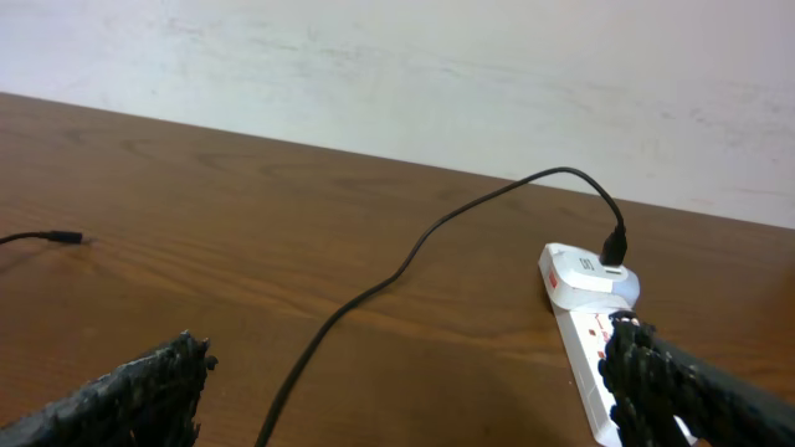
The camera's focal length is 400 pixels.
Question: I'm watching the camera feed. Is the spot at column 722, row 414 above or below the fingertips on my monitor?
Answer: below

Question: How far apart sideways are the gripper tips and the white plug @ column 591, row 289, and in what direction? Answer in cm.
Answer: right by 15.4

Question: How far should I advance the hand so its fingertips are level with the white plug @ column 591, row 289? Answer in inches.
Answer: 7.6

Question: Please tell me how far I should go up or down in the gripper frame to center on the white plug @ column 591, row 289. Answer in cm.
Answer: down by 10.9

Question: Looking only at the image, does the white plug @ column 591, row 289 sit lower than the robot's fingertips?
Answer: no

